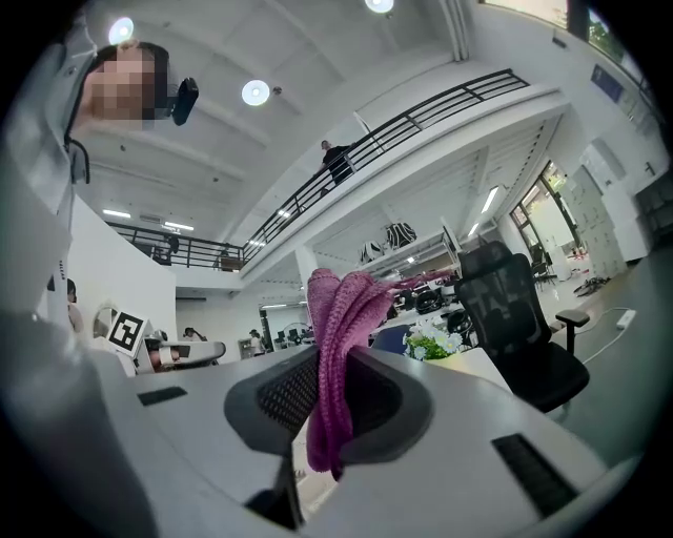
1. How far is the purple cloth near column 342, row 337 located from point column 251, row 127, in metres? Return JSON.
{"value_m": 5.716}
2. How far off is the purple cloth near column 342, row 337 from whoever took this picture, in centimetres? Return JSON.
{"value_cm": 9.3}
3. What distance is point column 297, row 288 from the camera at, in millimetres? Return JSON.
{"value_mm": 5933}
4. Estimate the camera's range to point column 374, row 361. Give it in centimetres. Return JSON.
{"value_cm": 7.6}
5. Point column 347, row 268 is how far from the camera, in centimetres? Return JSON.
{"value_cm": 516.9}
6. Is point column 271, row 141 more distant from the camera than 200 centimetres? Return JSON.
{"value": true}
